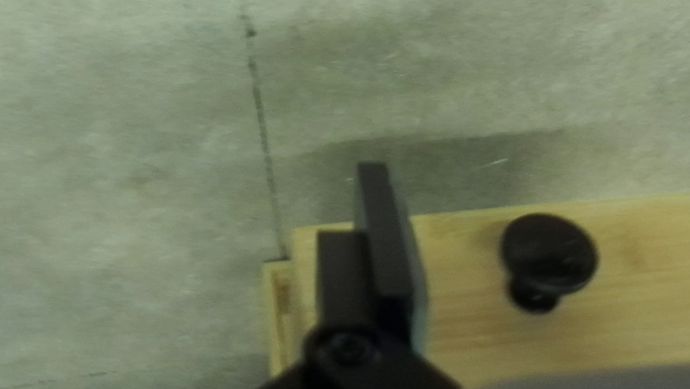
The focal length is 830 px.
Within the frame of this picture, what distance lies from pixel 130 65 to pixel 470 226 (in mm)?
149

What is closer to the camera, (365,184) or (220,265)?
(365,184)

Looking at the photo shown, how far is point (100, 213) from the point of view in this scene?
40.7 cm

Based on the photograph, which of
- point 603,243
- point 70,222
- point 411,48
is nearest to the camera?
point 603,243

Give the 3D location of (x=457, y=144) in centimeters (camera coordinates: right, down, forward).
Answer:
(5.4, -2.4, 41.0)

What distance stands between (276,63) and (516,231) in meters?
0.129

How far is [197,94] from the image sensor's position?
13.96 inches

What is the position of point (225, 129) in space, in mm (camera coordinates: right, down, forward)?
(-54, -29, 375)

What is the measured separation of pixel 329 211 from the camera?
435 mm

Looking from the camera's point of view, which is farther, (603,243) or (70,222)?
(70,222)

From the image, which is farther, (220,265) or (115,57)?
(220,265)

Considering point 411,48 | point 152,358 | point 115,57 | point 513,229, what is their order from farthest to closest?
point 152,358, point 411,48, point 115,57, point 513,229

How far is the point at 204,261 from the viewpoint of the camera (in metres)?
0.453

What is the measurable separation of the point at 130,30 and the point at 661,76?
240 mm

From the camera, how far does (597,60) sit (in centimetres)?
38.0

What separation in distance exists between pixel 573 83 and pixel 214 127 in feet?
0.536

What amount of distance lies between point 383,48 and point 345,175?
0.271 feet

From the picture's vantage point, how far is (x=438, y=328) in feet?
0.925

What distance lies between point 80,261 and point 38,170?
7.6 centimetres

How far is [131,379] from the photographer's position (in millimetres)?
548

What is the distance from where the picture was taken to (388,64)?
36.0cm

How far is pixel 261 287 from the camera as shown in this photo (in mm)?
484

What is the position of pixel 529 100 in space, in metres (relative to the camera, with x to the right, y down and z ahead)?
(0.084, -0.043, 0.393)
